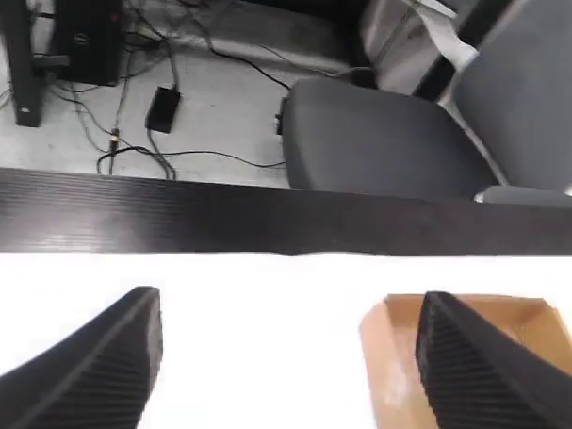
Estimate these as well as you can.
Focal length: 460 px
### How big is the depth gap between pixel x=352, y=42 and pixel x=44, y=173? A rough figure will do. Don't use digits.
Sixty-three inches

### How big is the depth gap between pixel x=16, y=65 and pixel x=433, y=185? A rough figure will do. Don't use digits.
Six inches

### How big is the depth gap between pixel x=307, y=17 and pixel x=453, y=264? A rough figure will do. Don't use digits.
Sixty-three inches

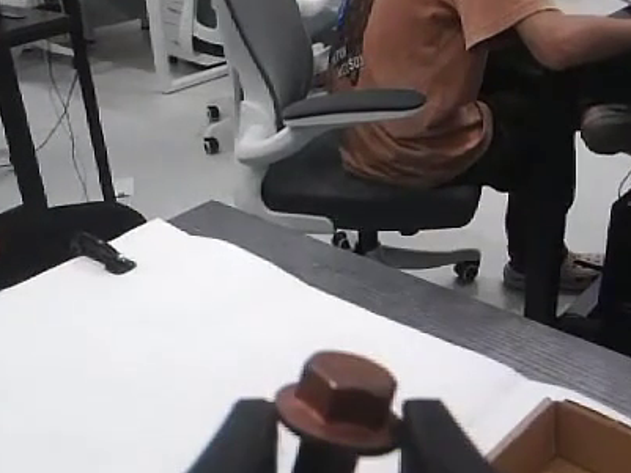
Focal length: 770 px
### How big is the depth gap between pixel x=545, y=113 and pixel x=132, y=359? A rough figure will do. Don't use digits.
Thirty-three inches

### How big is the depth gap between pixel x=559, y=40 and pixel x=120, y=417? A rough figure will do. Don't use digits.
Twenty-seven inches

### How big is the depth gap between pixel x=167, y=106 and pixel x=496, y=194? A rough figure will do. Don't use digits.
Thirty-six inches

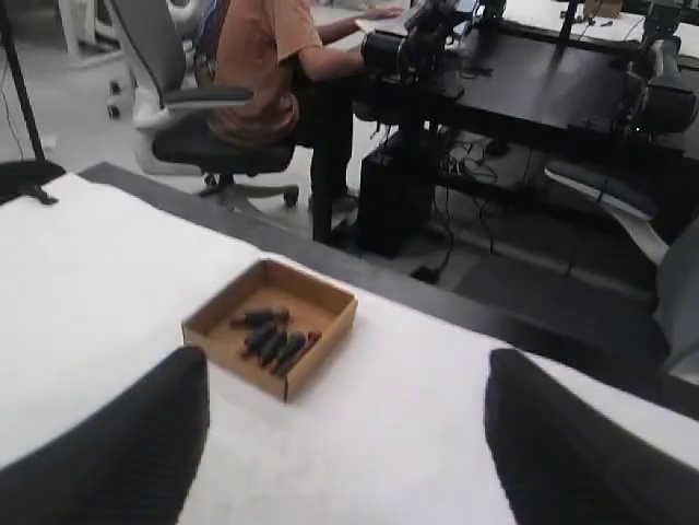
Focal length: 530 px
### How big is the depth gap between pixel x=165, y=166 and pixel x=267, y=499? A rough figure will do. Don't use digits.
Fifty inches

